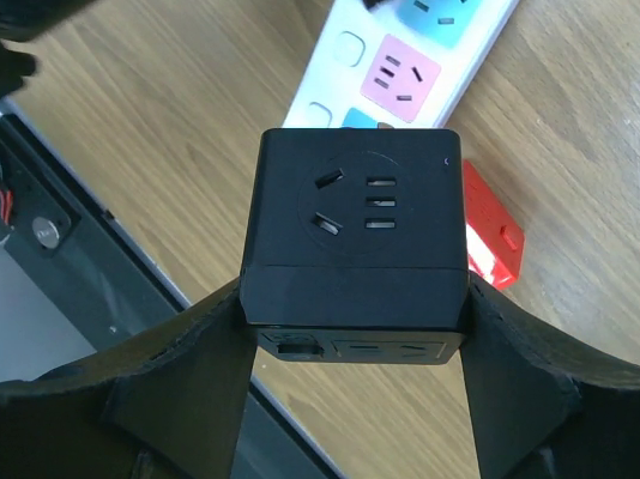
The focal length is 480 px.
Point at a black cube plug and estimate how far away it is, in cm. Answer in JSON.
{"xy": [355, 266], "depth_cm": 12.2}
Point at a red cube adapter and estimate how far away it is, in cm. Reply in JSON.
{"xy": [494, 234], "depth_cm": 24.0}
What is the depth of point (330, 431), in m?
0.40
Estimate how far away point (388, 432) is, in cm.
37.4
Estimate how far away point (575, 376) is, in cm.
6.4
